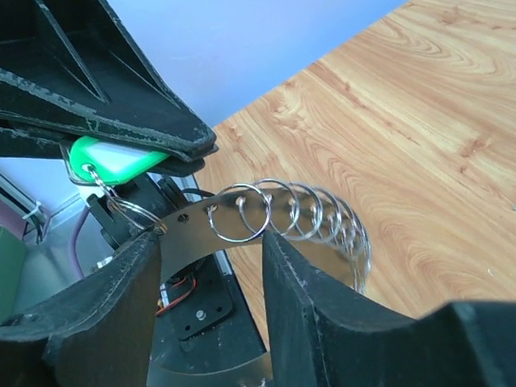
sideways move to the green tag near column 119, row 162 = 2.3 centimeters left
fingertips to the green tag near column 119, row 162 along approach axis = 0.8 centimeters
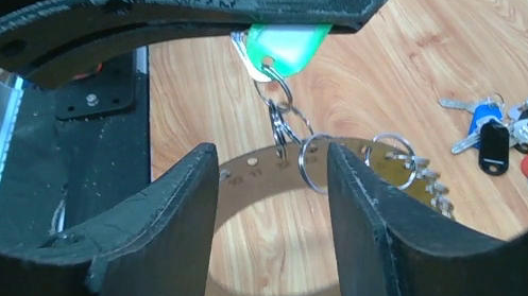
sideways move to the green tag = 0.8 centimeters right
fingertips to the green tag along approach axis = 2.4 centimeters
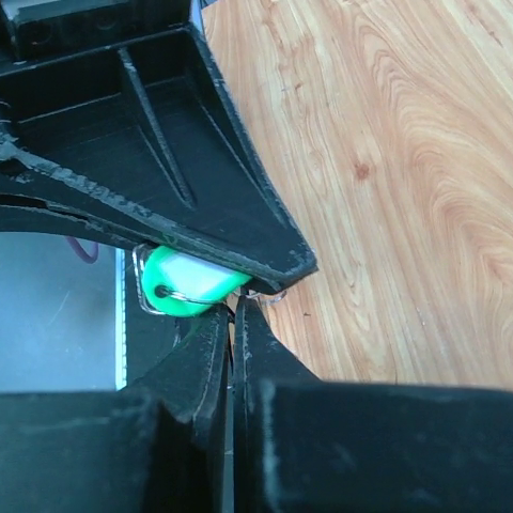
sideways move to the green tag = 0.9 centimeters left
